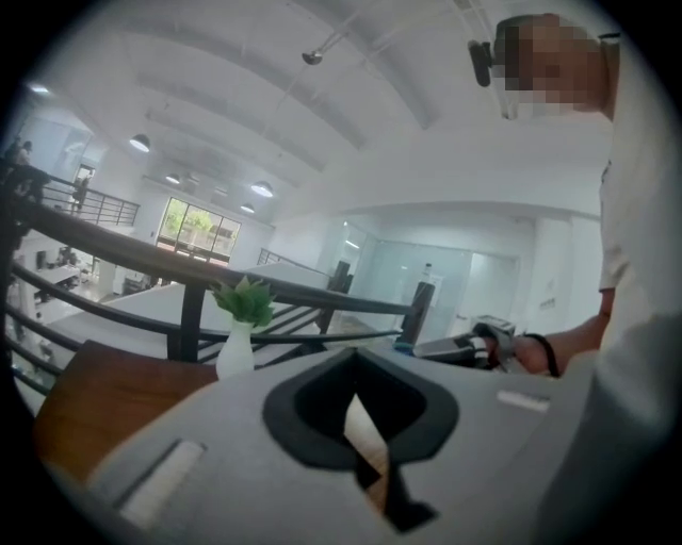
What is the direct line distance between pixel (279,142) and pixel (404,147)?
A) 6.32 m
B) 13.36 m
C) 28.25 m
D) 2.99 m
D
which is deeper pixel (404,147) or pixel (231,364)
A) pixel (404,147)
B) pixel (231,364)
A
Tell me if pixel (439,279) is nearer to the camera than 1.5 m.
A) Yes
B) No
B
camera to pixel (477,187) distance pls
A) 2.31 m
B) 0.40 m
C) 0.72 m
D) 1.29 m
D
